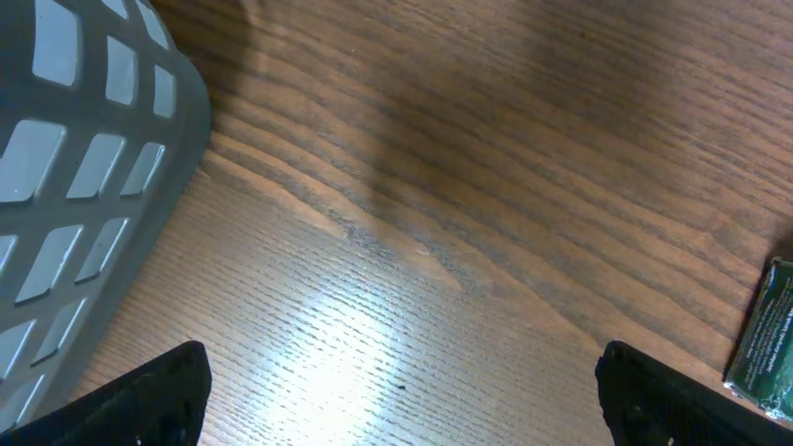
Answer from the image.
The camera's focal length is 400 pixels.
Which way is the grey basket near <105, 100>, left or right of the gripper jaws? Left
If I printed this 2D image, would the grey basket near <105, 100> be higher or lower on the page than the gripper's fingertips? Higher
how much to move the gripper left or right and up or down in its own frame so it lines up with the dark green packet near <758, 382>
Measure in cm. Right by 15.5 cm, then down by 6.5 cm
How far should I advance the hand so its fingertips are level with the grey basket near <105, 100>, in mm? 53 mm
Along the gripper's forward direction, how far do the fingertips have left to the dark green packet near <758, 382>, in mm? 54 mm
